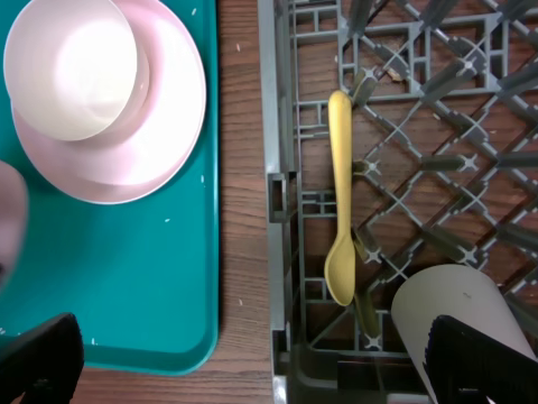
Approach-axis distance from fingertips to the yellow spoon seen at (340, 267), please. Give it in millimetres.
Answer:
Around 145 mm forward.
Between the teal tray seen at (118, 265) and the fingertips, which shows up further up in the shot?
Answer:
In the shot, the teal tray seen at (118, 265) appears further up.
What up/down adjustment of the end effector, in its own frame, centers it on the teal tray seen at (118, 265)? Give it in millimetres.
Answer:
The gripper should go 130 mm down.
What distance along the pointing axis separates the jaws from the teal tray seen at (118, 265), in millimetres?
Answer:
218 mm along the approach axis.
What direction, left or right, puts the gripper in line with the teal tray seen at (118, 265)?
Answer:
Confirmed: left.
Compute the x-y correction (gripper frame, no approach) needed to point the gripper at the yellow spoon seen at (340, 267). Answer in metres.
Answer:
Shift 0.061 m right and 0.080 m down.
